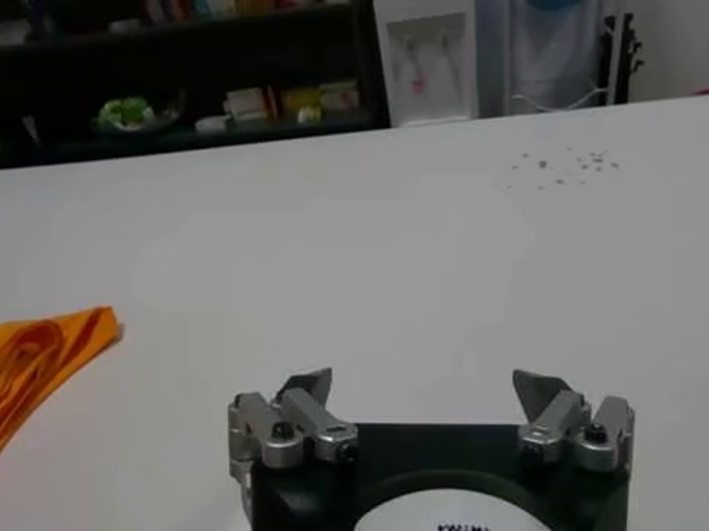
From the lens, the spot at (402, 69) is about 150.5 centimetres away.
Straight-line distance, the spot at (547, 286) to the spot at (539, 160): 20.9 centimetres.
The range from the camera to the spot at (539, 160) is 48.6 centimetres.
